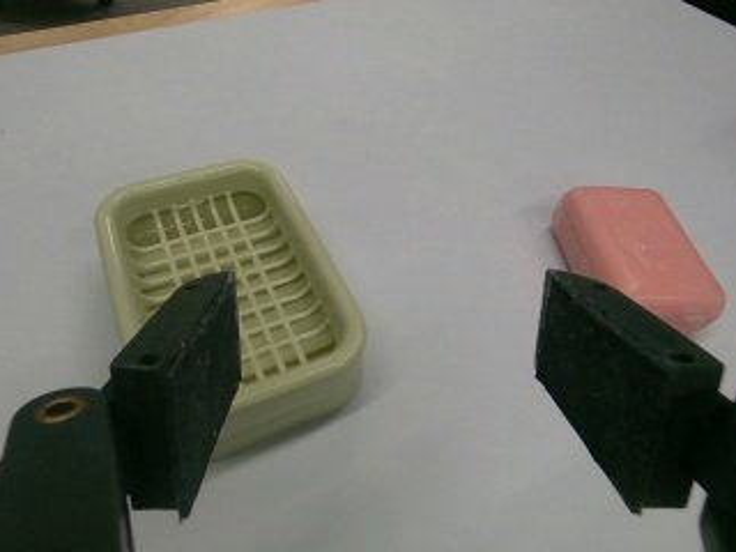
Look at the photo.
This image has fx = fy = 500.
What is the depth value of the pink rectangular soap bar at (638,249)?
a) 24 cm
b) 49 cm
a
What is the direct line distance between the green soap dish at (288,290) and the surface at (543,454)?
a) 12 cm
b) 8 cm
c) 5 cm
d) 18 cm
a
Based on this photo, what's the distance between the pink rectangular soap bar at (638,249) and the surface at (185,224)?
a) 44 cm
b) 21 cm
b
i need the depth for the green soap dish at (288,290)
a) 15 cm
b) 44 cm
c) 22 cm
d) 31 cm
c
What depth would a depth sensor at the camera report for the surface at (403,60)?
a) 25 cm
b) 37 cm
b
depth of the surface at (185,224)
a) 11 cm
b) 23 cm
b
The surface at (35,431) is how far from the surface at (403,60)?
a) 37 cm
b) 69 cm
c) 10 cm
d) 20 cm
a
